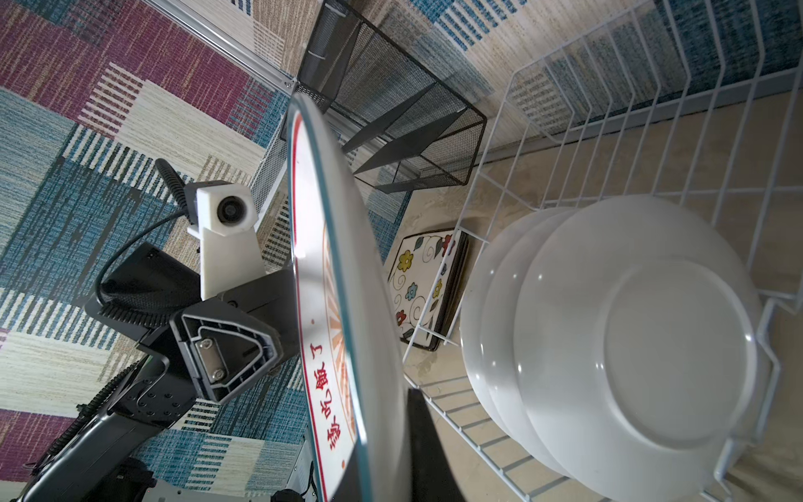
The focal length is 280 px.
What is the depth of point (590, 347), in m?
0.177
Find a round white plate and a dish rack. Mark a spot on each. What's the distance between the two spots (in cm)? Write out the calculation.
Round white plate: at (640, 359), depth ~ 17.8 cm
Dish rack: at (586, 96), depth ~ 40.0 cm
Offset across the image ~ 29.1 cm
Depth offset = 40.0 - 17.8 = 22.2 cm
Total distance = sqrt(offset across the image**2 + depth offset**2) = sqrt(29.1**2 + 22.2**2) = 36.6 cm
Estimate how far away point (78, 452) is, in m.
0.275
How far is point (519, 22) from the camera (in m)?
0.360
